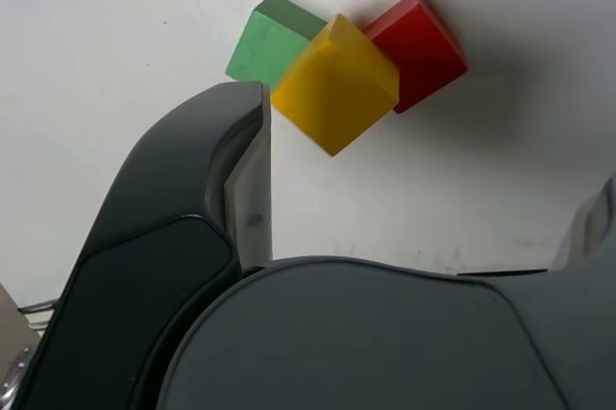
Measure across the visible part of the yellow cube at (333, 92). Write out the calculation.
Physical span ≈ 5.0 cm
Endpoints: (299, 127), (377, 49)
Span in the image = √((377 - 299)² + (127 - 49)²) = 110 px
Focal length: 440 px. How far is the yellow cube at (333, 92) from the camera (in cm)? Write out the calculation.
Distance = focal length · physical span / span in the image = 440 · 5.0 / 110 = 20.0 cm
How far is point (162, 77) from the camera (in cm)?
29.8
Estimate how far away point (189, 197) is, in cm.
8.0
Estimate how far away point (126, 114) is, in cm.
32.4
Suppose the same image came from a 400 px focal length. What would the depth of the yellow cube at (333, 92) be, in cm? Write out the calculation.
Distance = focal length · physical span / span in the image = 400 · 5.0 / 110 = 18.2 cm
